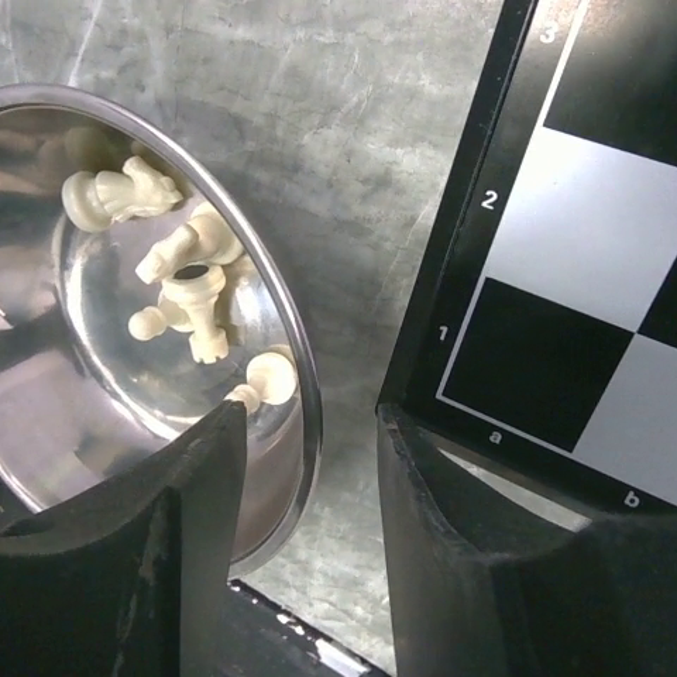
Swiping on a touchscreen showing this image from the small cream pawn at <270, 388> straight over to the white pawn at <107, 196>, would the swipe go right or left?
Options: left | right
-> left
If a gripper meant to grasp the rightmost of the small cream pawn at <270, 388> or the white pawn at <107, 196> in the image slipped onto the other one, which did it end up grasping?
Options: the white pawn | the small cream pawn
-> the white pawn
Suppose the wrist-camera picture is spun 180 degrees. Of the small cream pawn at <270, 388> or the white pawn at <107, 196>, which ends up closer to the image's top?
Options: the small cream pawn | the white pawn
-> the small cream pawn
